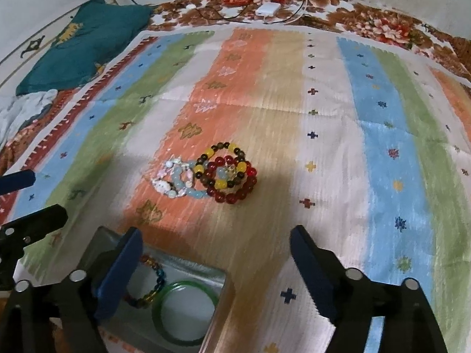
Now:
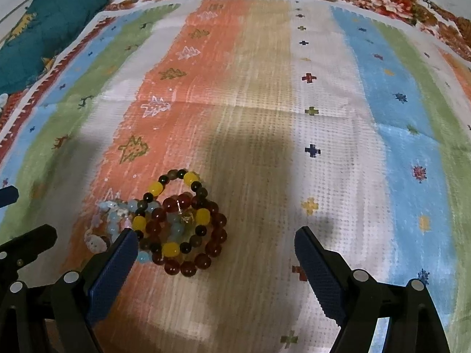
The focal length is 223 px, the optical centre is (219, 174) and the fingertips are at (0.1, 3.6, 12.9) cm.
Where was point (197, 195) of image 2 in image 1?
[238, 156]
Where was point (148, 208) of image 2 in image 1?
[204, 163]
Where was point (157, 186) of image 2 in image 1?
[210, 151]
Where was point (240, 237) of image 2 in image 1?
[265, 182]
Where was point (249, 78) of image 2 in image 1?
[271, 90]
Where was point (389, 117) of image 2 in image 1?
[370, 117]
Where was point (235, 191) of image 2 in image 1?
[261, 156]
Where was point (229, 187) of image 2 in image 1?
[258, 154]
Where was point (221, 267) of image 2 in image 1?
[252, 198]
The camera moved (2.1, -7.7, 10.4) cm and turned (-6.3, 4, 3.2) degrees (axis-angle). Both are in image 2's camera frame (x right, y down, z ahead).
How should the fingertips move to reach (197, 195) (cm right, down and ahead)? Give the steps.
In image 1: (238, 156)
Lens distortion: small
Without the rotation = (238, 156) rotated by (6.3, -4, -3.2) degrees = (221, 130)
Parallax in y = 130 − 195 = -65 px
Pixels from centre = 130 − 174 = -44 px
Depth = (focal length × move down − pixels from centre × move ahead) ÷ parallax = (223 × (-7.7) − (-44) × 10.4) ÷ (-65) = (-1717.1 − (-457.6)) ÷ (-65) = -1259.5 ÷ (-65) = 19.4 cm
Right of the camera = (x − centre x) × depth ÷ focal length = (197 − 219) × 19.4 ÷ 223 = -1.9 cm
Down from the camera = (y − centre y) × depth ÷ focal length = (195 − 174) × 19.4 ÷ 223 = 1.8 cm
From the fingertips = (right, down, depth) − fingertips = (-1.9, 1.8, 19.4) − (0.1, 3.6, 12.9) = (-2.0, -1.8, 6.5) cm
Between the fingers? no
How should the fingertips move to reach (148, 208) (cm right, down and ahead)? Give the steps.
In image 1: (204, 163)
Lens distortion: small
Without the rotation = (204, 163) rotated by (6.3, -4, -3.2) degrees = (187, 139)
Parallax in y = 139 − 208 = -69 px
Pixels from centre = 139 − 174 = -35 px
Depth = (focal length × move down − pixels from centre × move ahead) ÷ parallax = (223 × (-7.7) − (-35) × 10.4) ÷ (-69) = (-1717.1 − (-364)) ÷ (-69) = -1353.1 ÷ (-69) = 19.6 cm
Right of the camera ≈ -6.6 cm
Down from the camera ≈ 3.2 cm
From the fingertips = (right, down, depth) − fingertips = (-6.6, 3.2, 19.6) − (0.1, 3.6, 12.9) = (-6.7, -0.4, 6.7) cm
Between the fingers? no
